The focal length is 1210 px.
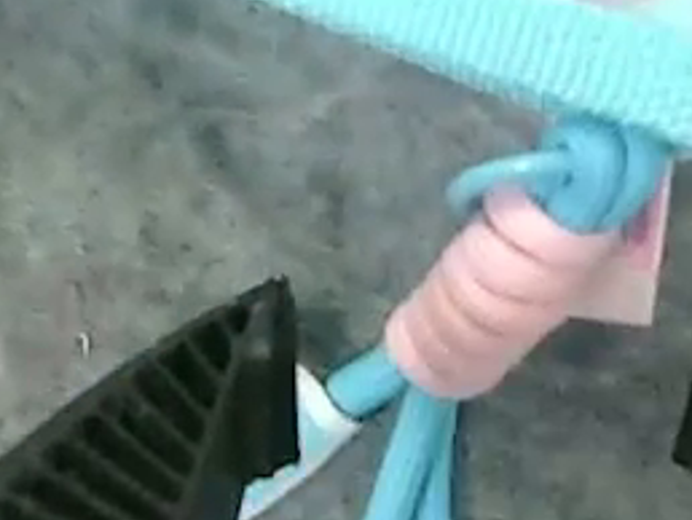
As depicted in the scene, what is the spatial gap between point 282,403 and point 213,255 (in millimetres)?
47

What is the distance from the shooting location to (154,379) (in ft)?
0.381

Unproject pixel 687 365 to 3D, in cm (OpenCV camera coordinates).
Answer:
(4.6, 1.4, 16.5)

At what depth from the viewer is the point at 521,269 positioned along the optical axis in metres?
0.134

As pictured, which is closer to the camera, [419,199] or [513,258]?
[513,258]

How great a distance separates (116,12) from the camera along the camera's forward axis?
165mm

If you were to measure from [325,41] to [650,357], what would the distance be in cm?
6.2

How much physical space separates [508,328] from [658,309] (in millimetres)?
36

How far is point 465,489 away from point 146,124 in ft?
0.218

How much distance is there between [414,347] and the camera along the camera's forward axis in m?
0.146

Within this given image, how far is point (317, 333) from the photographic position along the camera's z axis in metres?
0.168

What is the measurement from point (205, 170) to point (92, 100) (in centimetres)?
1.8

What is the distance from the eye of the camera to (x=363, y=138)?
0.164m

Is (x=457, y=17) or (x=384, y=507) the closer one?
(x=457, y=17)

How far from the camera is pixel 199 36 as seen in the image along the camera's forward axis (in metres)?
0.164

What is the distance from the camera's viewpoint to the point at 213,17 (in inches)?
6.45

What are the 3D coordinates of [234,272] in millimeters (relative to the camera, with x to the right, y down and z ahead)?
(-15, 2, 168)

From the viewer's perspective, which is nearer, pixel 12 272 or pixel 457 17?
pixel 457 17

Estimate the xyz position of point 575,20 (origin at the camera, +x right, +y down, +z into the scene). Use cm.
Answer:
(2.3, -2.4, 12.1)

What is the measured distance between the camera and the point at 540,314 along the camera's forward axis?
13.7 centimetres
